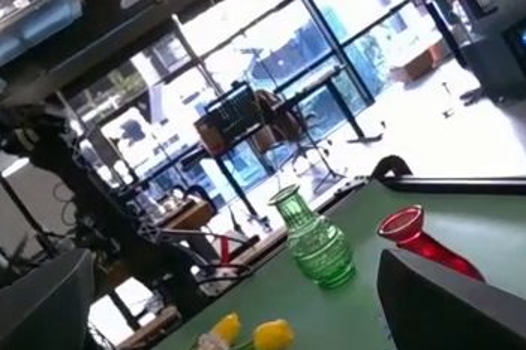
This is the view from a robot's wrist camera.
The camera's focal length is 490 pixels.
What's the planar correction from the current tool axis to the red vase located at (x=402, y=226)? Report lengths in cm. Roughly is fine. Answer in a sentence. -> The sideways and vertical offset from the gripper's axis to the red vase located at (x=402, y=226) is 16 cm to the right and 12 cm down.
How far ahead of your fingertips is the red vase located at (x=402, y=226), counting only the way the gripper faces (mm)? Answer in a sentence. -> In the pointing direction, the distance still to close between the jaws and the red vase located at (x=402, y=226) is 283 mm.
